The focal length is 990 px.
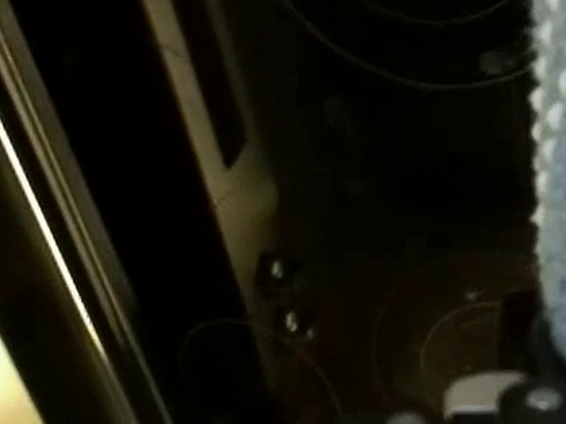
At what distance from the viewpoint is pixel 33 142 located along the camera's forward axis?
770mm

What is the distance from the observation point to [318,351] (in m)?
0.767

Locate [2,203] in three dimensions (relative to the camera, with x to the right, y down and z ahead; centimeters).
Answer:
(-20.9, -0.5, 77.5)

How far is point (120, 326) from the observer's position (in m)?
0.847

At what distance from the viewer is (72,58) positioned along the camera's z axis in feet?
2.408

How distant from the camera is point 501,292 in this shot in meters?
0.627

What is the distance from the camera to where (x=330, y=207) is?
67.3cm

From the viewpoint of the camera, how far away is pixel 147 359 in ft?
2.849

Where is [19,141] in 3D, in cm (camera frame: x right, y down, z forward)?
(-19.2, -5.1, 76.4)

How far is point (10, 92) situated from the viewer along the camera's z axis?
75.1 cm

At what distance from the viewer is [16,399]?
2.371 feet

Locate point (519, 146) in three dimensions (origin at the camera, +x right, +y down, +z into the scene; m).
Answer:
(0.137, -0.038, 0.566)
